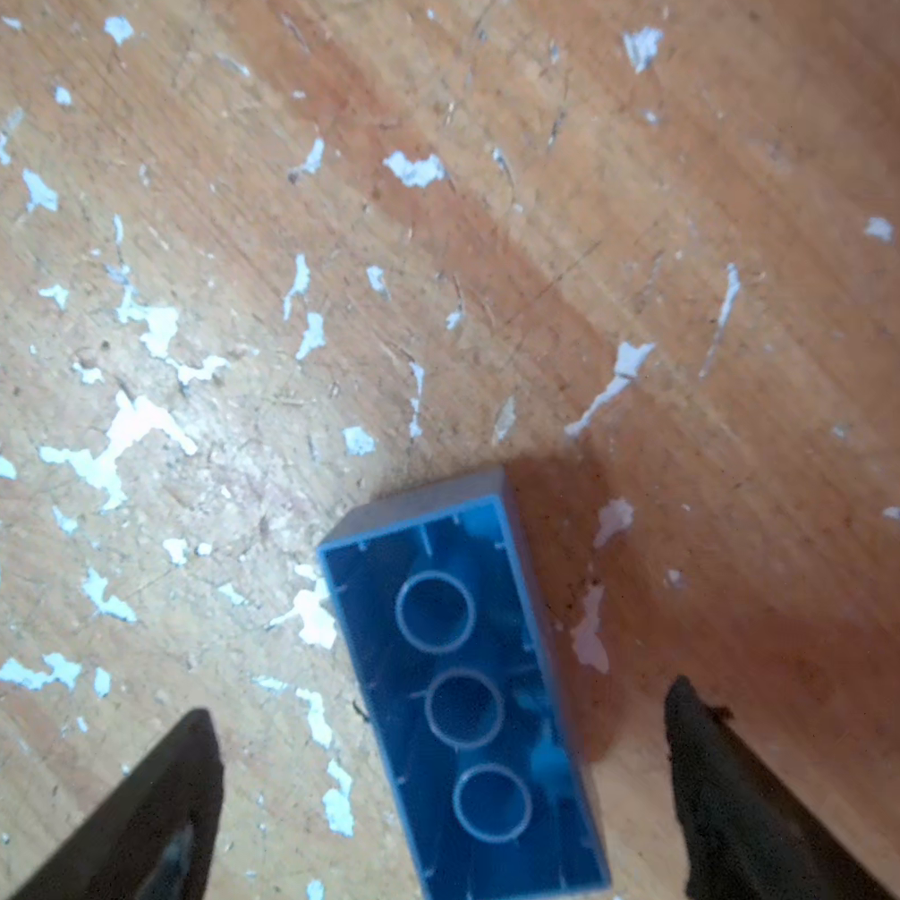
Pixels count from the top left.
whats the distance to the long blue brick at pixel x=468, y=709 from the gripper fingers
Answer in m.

0.005 meters

